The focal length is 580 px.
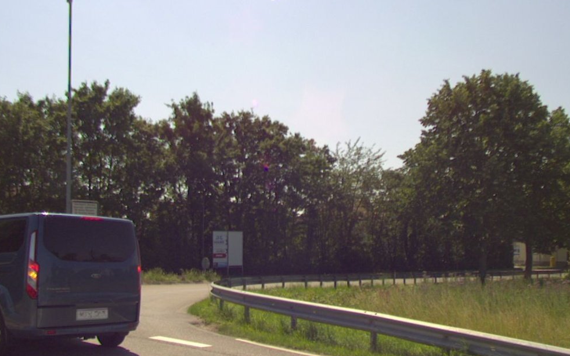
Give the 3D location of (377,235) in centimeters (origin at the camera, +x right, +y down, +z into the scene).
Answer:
(899, 540, 5624)

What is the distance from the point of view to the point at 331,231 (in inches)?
1949

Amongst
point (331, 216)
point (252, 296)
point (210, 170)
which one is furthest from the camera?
point (331, 216)

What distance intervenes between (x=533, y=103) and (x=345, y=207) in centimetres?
1608

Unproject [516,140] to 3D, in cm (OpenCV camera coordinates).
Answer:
(1510, -238, 3855)

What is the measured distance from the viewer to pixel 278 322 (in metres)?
10.9

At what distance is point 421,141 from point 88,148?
22.0 m

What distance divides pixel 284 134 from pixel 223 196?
817 cm

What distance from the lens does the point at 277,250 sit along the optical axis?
147ft

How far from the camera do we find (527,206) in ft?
139

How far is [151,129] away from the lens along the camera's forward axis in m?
39.5

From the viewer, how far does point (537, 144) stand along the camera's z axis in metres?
37.5

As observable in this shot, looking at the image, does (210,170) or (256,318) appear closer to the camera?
(256,318)

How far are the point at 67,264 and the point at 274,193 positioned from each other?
3966 cm

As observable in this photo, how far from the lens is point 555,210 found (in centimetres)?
4392

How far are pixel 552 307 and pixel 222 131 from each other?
25.6 metres

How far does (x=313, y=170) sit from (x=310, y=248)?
6636 mm

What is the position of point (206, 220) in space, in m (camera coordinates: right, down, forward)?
(-5.70, 2.96, 41.59)

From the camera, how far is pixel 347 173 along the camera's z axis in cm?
5498

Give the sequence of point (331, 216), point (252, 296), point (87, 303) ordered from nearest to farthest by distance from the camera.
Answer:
point (87, 303), point (252, 296), point (331, 216)

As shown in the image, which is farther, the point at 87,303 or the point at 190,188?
the point at 190,188

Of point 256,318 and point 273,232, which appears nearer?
point 256,318

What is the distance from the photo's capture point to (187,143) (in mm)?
38692
